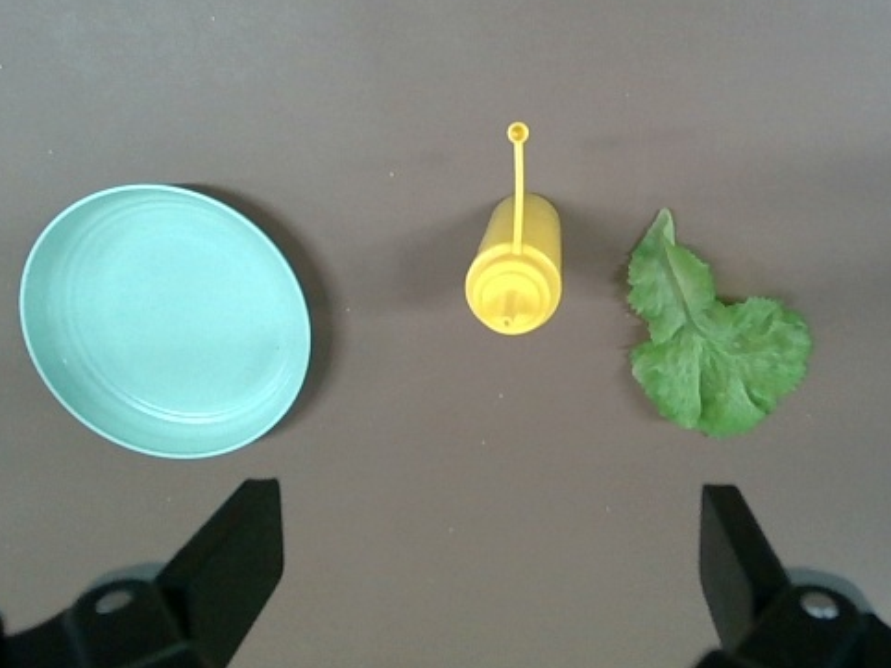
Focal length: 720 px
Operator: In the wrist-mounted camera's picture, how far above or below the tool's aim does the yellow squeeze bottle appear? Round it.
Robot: 2 cm up
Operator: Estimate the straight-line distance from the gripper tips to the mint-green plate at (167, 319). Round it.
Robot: 42 cm
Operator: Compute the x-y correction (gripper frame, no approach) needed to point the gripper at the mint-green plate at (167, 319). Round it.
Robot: 25 cm to the left, 4 cm down
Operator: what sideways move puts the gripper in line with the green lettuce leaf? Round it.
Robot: 14 cm to the right
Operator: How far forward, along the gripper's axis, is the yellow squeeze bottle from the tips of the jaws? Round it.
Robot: 18 cm
